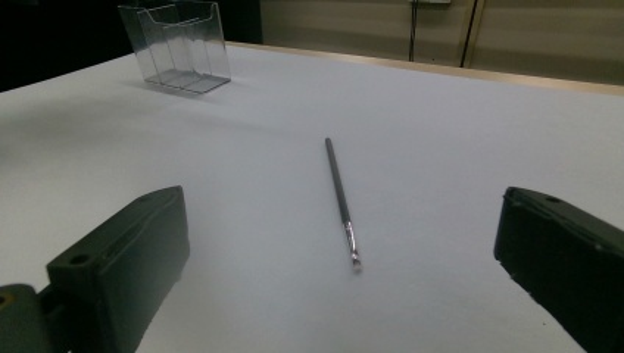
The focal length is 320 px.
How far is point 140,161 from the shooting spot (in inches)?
11.57

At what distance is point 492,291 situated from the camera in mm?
168

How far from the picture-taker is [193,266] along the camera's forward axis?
0.635 feet

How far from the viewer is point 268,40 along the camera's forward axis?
1.732 meters

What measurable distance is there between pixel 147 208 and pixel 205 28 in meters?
0.380

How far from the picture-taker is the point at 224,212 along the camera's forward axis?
0.231 meters

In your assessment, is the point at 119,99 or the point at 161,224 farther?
the point at 119,99

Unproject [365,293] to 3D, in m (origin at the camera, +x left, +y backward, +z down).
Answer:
(-0.029, -0.172, 0.063)

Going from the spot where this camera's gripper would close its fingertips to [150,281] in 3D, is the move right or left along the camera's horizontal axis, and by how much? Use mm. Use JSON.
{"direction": "left", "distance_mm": 44}

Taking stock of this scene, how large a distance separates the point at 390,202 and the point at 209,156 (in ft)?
0.548

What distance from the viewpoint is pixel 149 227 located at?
0.230 ft

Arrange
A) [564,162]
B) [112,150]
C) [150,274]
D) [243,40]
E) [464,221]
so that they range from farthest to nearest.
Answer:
[243,40]
[112,150]
[564,162]
[464,221]
[150,274]

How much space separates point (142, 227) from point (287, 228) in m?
0.150

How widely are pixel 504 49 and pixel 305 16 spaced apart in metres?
0.900

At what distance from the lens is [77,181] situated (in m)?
0.272

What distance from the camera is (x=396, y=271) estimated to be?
18.2cm

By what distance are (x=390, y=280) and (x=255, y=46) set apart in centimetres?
63.0

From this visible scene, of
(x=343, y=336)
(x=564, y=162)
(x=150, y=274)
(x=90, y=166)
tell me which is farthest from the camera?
(x=90, y=166)

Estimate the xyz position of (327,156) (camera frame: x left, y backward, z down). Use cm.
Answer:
(-1.4, -28.3, -1.7)

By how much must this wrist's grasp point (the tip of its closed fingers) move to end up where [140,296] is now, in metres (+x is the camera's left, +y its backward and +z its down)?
(0.045, 0.045, 0.019)

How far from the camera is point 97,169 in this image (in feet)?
0.938

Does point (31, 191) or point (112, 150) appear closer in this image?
point (31, 191)

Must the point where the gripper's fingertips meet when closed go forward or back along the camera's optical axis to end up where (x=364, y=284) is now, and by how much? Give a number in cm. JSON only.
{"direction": "forward", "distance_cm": 6.4}

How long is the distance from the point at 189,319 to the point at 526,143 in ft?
0.976

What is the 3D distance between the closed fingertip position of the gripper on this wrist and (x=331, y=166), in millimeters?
152

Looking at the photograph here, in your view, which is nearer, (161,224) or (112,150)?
(161,224)

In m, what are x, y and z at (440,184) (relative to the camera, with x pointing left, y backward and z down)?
(-0.098, -0.242, 0.007)
